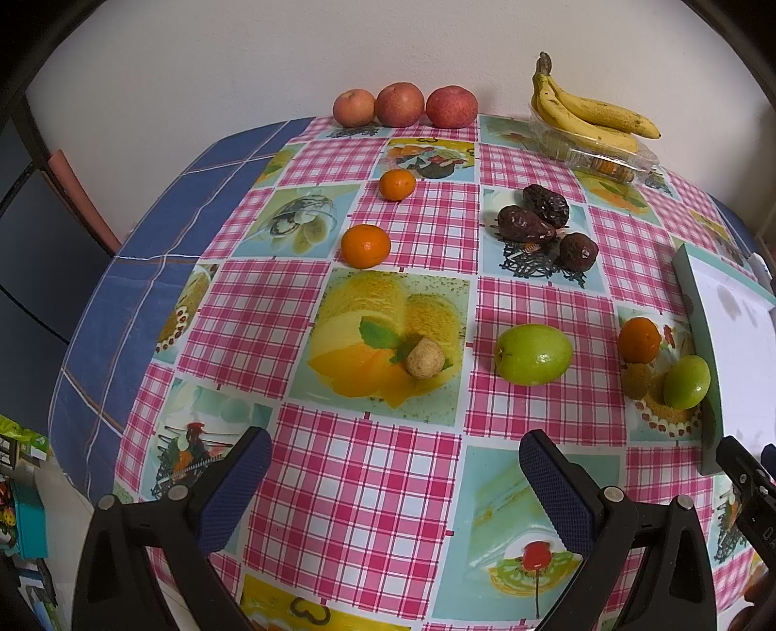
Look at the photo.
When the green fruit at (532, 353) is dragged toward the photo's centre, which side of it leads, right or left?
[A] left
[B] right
A
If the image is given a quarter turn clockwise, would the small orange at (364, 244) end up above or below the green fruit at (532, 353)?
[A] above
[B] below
A
